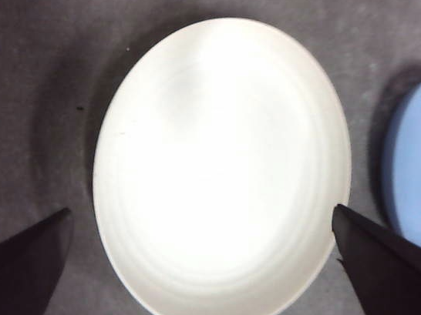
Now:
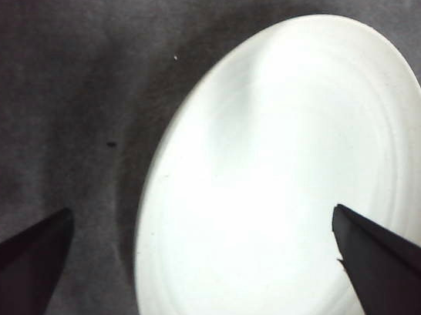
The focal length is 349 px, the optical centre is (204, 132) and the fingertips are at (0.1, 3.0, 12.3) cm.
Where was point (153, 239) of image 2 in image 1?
[111, 180]
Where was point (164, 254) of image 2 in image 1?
[121, 191]
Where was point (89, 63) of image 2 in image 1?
[65, 50]
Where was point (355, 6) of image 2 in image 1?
[273, 17]
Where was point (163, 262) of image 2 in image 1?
[120, 197]
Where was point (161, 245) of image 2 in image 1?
[118, 185]
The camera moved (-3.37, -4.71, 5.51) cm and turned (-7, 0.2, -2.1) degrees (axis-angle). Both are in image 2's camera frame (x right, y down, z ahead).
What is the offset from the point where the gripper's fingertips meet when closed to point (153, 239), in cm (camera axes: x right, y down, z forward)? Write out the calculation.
Same point in image 1: (111, 180)
Lens distortion: small
Corrected for the turn = (111, 180) rotated by (7, -0.2, 2.1) degrees = (110, 134)
Shift in y = 134 - 239 = -105 px
Pixels from centre = 134 - 132 = 2 px
Depth = (focal length · move down - pixels from centre · move ahead) / shift = (349 · (-4.71) - 2 · 5.51) / (-105) = (-1643.79 - 11.02) / (-105) = -1654.81 / (-105) = 15.8 cm
Right of the camera = (x - centre x) · depth / focal length = (153 - 204) · 15.8 / 349 = -2.3 cm
Down from the camera = (y - centre y) · depth / focal length = (239 - 132) · 15.8 / 349 = 4.8 cm
From the fingertips = (right, down, depth) - fingertips = (-2.3, 4.8, 15.8) - (0.1, 3.0, 12.3) = (-2.4, 1.8, 3.5) cm
If I closed now, would that point be between the fingertips? no
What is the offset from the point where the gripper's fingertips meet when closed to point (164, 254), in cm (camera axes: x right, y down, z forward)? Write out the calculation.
Same point in image 1: (121, 191)
Lens distortion: small
Corrected for the turn = (121, 191) rotated by (7, -0.2, 2.1) degrees = (119, 145)
Shift in y = 145 - 254 = -109 px
Pixels from centre = 145 - 132 = 13 px
Depth = (focal length · move down - pixels from centre · move ahead) / shift = (349 · (-4.71) - 13 · 5.51) / (-109) = (-1643.79 - 71.63) / (-109) = -1715.42 / (-109) = 15.7 cm
Right of the camera = (x - centre x) · depth / focal length = (164 - 204) · 15.7 / 349 = -1.8 cm
Down from the camera = (y - centre y) · depth / focal length = (254 - 132) · 15.7 / 349 = 5.5 cm
From the fingertips = (right, down, depth) - fingertips = (-1.8, 5.5, 15.7) - (0.1, 3.0, 12.3) = (-1.9, 2.5, 3.4) cm
If I closed now, would that point be between the fingertips? no
